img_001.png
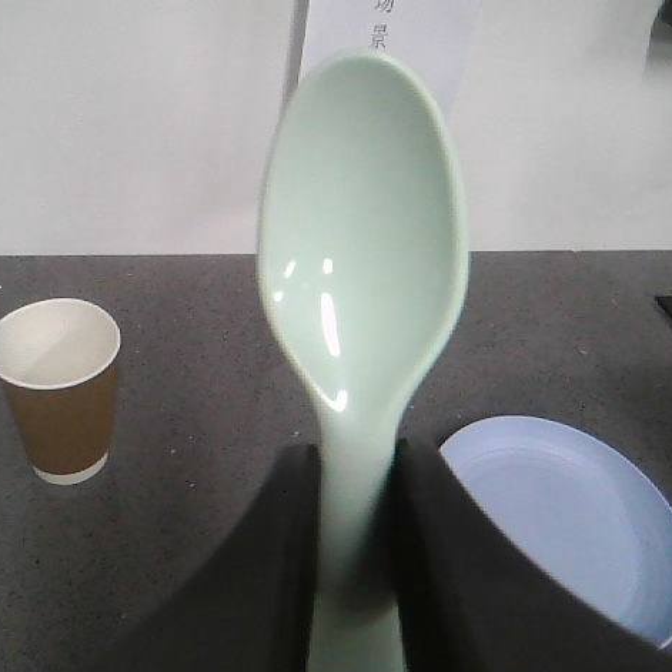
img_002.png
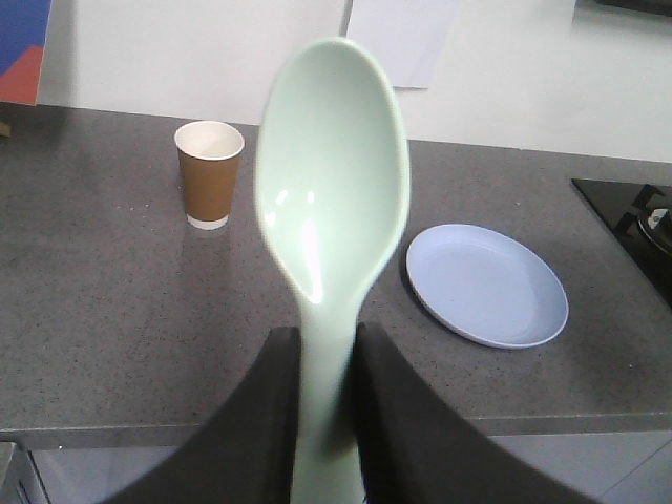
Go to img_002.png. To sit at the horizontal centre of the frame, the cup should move right.
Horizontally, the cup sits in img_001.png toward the left.
